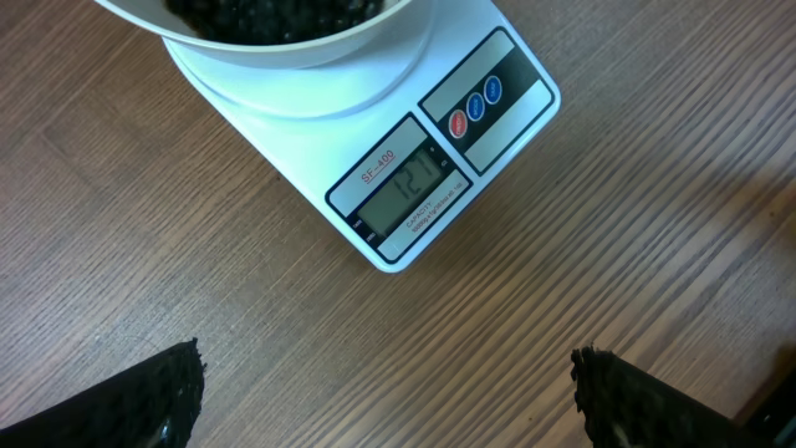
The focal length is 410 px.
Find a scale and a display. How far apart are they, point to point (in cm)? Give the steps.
Scale: pixel (391, 128), depth ~ 22.1 cm
Display: pixel (416, 179), depth ~ 22.8 cm
Gap in the image plane ~ 3.0 cm
Depth gap = 22.8 - 22.1 = 0.7 cm
Distance = sqrt(gap in the image plane**2 + depth gap**2) = sqrt(3.0**2 + 0.7**2) = 3.1 cm
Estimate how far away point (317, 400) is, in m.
0.244
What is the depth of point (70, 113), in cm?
22.0
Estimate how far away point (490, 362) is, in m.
0.258
